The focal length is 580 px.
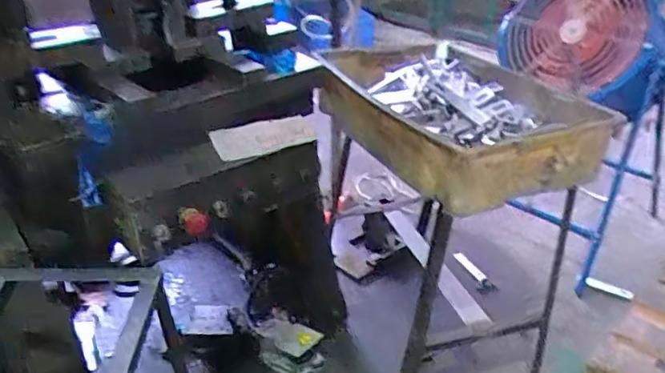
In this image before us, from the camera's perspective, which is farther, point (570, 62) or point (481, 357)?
point (570, 62)

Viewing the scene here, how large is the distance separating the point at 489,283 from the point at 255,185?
3.460ft

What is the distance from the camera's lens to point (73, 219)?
1.091 meters

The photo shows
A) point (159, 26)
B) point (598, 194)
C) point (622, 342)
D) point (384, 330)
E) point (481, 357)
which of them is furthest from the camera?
point (598, 194)

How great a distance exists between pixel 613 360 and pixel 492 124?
27.44 inches

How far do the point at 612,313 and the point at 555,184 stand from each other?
82.9cm

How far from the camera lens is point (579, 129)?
101.7 cm

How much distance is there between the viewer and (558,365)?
1.563 meters

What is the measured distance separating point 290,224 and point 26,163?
3.020ft

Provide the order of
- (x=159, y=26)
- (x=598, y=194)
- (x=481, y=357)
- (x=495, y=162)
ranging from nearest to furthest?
(x=495, y=162), (x=159, y=26), (x=481, y=357), (x=598, y=194)

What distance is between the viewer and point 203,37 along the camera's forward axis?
3.736 ft

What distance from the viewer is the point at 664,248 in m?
2.195

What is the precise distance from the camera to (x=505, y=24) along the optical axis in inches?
71.09

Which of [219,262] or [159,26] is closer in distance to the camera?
[159,26]

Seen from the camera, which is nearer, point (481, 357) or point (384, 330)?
point (481, 357)

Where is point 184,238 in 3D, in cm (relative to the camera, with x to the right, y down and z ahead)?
(-25.5, 8.9, 100.6)

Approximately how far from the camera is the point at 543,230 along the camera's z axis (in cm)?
195.9

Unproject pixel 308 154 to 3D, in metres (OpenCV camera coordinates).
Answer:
(-0.049, -0.065, 1.160)

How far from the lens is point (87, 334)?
155.8cm

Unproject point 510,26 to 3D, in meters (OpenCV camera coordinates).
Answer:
(0.542, -0.486, 1.771)

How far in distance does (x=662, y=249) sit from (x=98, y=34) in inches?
82.28

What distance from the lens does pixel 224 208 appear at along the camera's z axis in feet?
3.523

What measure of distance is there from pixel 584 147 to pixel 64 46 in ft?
3.063
